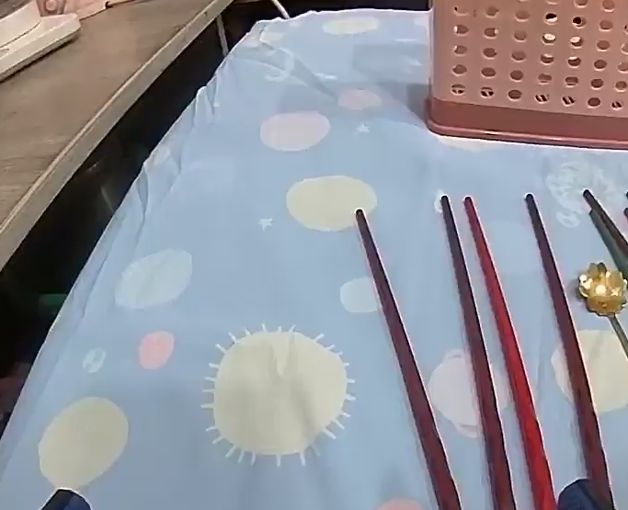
The spot at column 205, row 289 or the spot at column 416, row 380, which one's closer? Tell me briefly. Pretty sure it's the spot at column 416, row 380.
How far is the spot at column 575, row 29 from where the picture was taken in centimeters? Tell me briefly. About 31.1 cm.
Tell me if the spot at column 553, row 331 is nearer to the camera than 39 cm. Yep.
Say the depth of the spot at column 162, row 90. Report lengths in centimeters. Tell me briefly. About 52.4 cm.
How distant is the spot at column 553, row 331 from the spot at column 416, row 380 in centimeters? Tell me briefly. That's roughly 7.1 cm.
How far off is the spot at column 608, row 485 from the spot at column 391, row 485 in centimeters? Tell me briefly. About 8.6 cm.
Straight-line distance, the spot at column 162, row 90 to the spot at column 205, row 289 in centimeters? Tell me briefly. Estimated: 31.0 cm.
